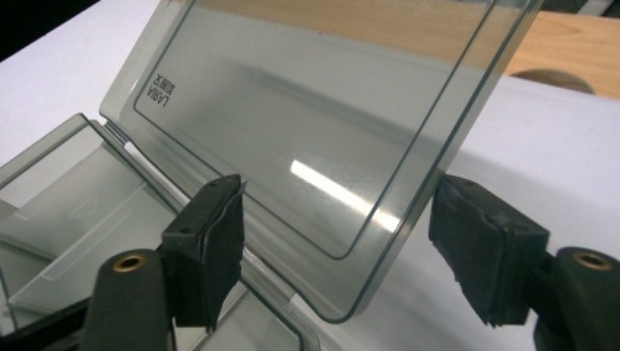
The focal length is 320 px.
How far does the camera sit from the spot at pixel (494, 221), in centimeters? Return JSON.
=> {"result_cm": 6.9}
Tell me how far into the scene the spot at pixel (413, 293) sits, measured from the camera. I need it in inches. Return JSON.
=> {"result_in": 4.8}
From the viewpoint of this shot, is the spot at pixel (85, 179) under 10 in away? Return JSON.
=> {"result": true}
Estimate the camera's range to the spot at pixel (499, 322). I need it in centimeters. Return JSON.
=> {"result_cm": 7.1}
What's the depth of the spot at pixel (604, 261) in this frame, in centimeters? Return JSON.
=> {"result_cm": 6.1}
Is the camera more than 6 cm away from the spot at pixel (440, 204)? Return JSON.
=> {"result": true}
